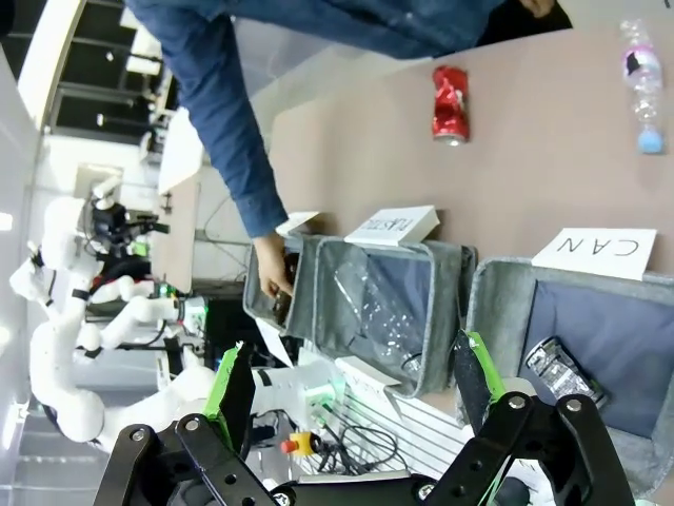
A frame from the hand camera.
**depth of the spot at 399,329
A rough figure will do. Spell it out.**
Six hundred twelve millimetres.

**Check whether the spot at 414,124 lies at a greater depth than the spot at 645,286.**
Yes.

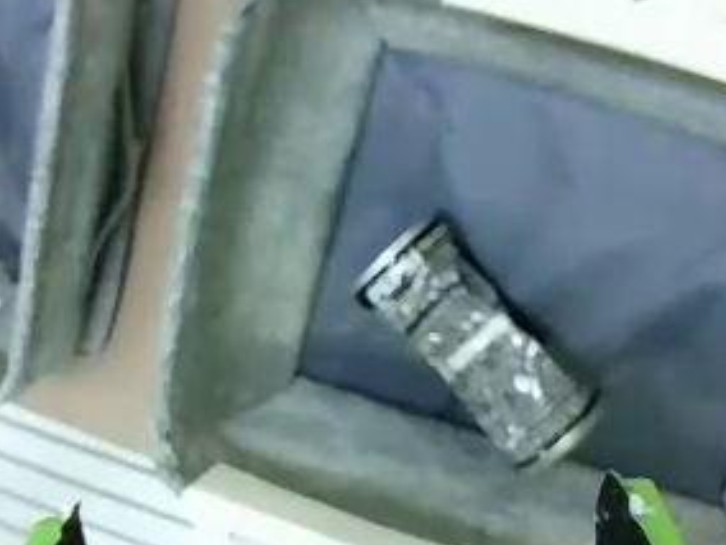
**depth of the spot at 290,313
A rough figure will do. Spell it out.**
Four hundred three millimetres.

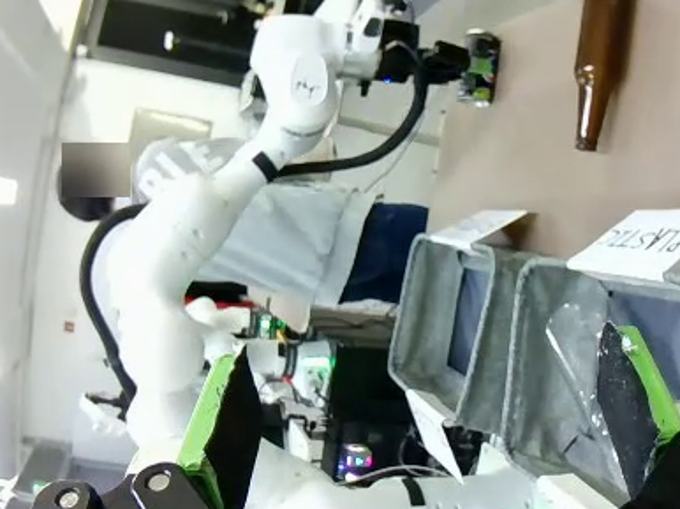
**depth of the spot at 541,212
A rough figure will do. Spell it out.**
Seven hundred thirty-eight millimetres.

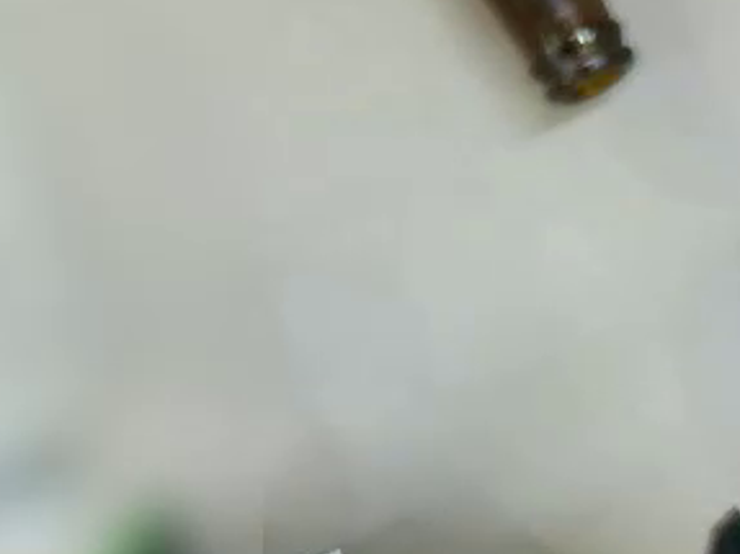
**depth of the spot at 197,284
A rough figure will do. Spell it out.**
Two hundred sixty-one millimetres.

